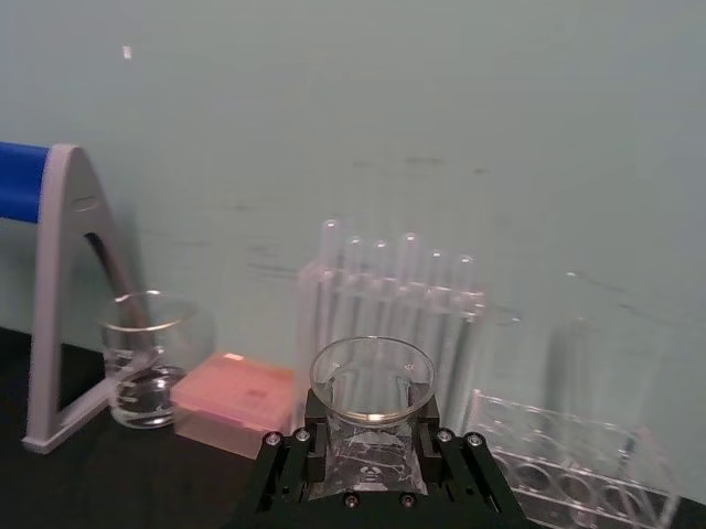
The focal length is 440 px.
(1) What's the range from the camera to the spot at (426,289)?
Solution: 0.386 m from the camera.
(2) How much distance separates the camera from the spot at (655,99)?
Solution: The camera is 0.318 m from the spot at (655,99).
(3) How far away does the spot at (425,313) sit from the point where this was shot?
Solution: Its depth is about 0.411 m.
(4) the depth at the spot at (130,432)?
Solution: Somewhere near 0.429 m.
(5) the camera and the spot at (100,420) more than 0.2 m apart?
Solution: yes
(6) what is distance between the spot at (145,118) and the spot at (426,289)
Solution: The distance is about 0.331 m.
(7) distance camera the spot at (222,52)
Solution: Around 0.397 m.
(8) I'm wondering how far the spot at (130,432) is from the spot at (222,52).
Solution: Roughly 0.379 m.
